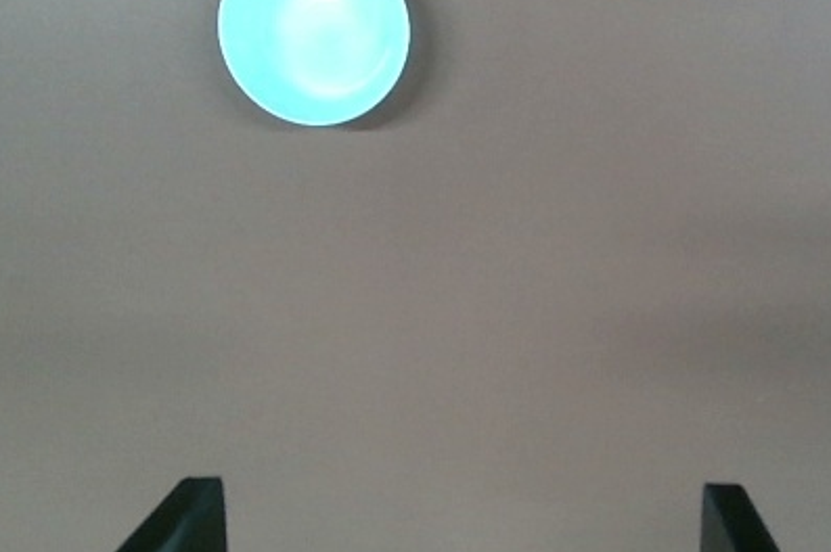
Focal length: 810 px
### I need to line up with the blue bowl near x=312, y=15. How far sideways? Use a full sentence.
The off-center distance of the blue bowl near x=312, y=15 from the gripper centerline is 127 mm to the left.

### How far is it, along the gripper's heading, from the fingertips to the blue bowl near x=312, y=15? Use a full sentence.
Looking down the gripper's axis, the fingertips are behind the blue bowl near x=312, y=15 by 400 mm.

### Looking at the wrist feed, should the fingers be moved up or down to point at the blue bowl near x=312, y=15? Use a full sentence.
Pointing the TCP at the blue bowl near x=312, y=15 means moving it in the image up.

